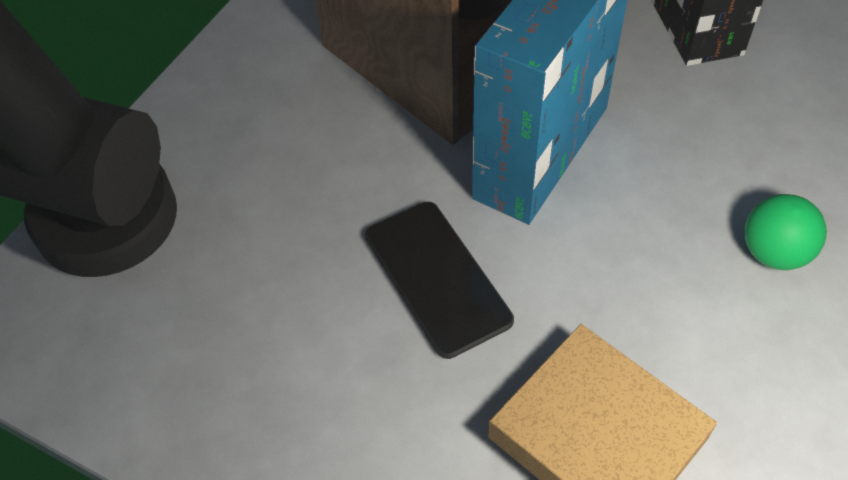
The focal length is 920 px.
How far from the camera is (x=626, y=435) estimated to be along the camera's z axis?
2.310 feet

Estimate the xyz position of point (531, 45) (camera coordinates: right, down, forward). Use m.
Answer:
(0.083, -0.150, 0.715)

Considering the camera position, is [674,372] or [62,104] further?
[674,372]

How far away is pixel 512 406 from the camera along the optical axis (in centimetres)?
72.1

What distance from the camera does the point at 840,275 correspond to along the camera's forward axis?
81.8 centimetres

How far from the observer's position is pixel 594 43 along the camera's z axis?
787 millimetres

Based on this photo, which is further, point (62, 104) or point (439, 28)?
point (439, 28)

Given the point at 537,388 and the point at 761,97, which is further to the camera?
the point at 761,97

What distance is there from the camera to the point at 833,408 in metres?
0.747

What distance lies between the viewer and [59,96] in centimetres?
70.1

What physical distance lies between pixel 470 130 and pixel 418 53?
0.347ft

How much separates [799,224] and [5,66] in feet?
2.056

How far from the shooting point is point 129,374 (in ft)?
2.576

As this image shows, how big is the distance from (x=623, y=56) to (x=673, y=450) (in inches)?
17.90

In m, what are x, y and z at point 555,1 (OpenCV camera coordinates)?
(0.106, -0.192, 0.743)

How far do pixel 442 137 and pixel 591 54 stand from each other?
0.190m

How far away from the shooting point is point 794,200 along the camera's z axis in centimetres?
78.6
